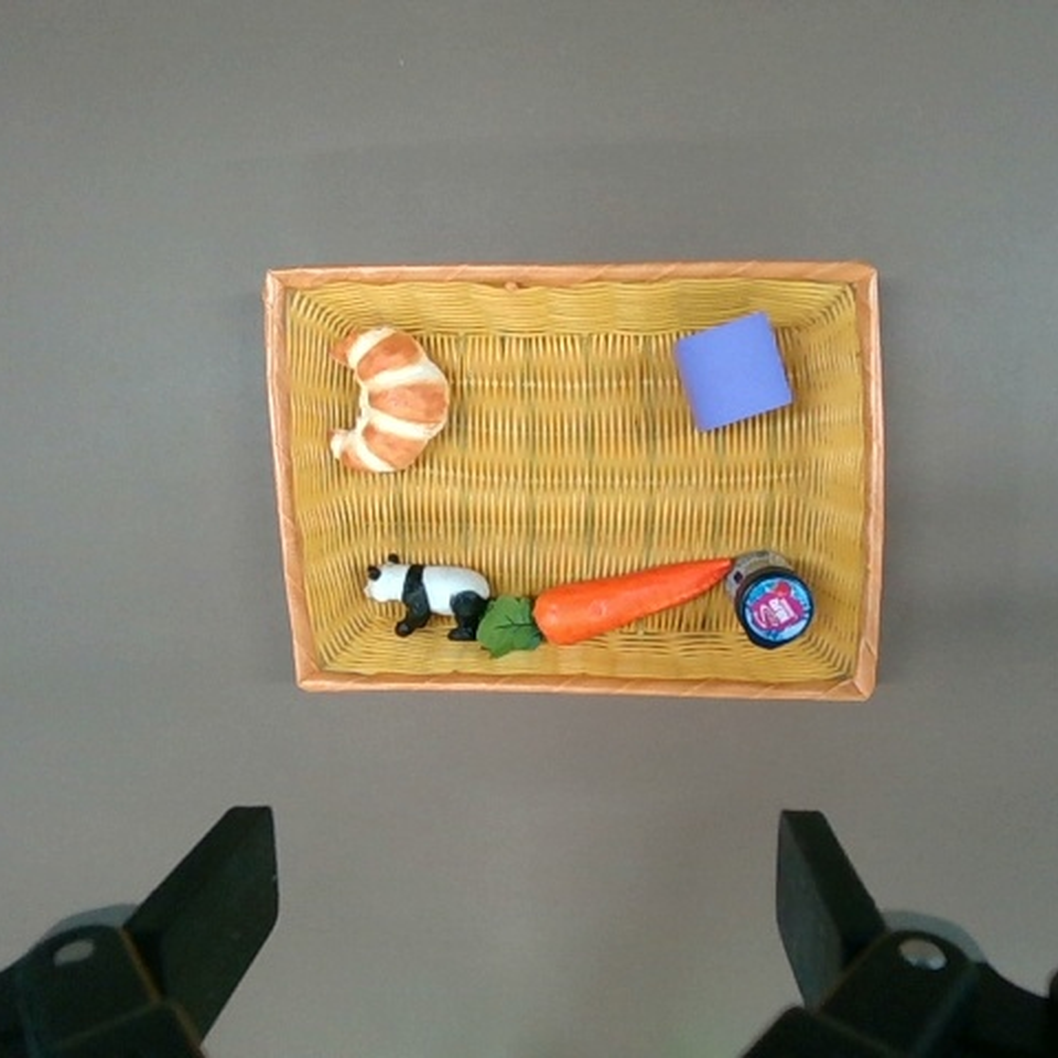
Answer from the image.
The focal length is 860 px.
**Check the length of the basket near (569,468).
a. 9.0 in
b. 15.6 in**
b. 15.6 in

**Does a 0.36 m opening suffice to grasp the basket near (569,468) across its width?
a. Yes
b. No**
a. Yes

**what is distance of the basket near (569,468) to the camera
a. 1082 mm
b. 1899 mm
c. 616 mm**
c. 616 mm

